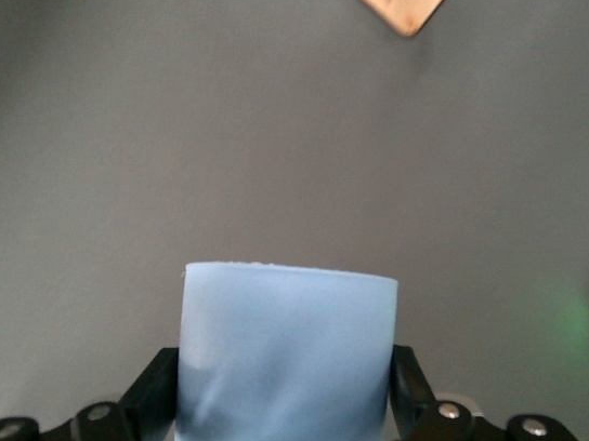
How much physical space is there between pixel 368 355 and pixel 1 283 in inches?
25.42

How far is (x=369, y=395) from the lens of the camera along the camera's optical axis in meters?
0.12

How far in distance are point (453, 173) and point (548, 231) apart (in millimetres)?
145

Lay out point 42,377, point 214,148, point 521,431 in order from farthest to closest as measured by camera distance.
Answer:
point 42,377 → point 214,148 → point 521,431

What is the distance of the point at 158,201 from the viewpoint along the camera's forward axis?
54.3cm

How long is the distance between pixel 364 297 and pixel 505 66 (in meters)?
0.46

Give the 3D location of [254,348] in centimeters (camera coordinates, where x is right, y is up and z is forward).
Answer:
(-1.0, -3.4, 11.1)

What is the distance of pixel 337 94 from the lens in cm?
49.0

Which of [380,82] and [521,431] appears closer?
[521,431]

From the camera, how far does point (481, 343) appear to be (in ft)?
1.85

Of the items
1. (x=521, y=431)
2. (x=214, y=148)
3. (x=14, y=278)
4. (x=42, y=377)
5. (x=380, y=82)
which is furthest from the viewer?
(x=42, y=377)

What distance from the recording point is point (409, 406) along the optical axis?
12.1 centimetres

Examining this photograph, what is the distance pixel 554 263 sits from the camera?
1.722ft

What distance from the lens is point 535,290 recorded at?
537 mm

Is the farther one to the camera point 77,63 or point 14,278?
point 14,278

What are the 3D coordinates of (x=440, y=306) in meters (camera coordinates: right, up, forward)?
(0.194, -0.115, 0.553)

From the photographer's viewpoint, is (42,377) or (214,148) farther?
(42,377)

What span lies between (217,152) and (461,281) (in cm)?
35.5

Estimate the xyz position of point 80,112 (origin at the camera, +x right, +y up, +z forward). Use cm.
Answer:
(-26.4, 13.3, 52.0)

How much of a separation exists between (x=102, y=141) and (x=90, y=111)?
0.122 feet

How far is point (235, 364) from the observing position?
0.368 feet

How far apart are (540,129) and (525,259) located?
16.5 cm

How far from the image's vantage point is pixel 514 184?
0.50 meters
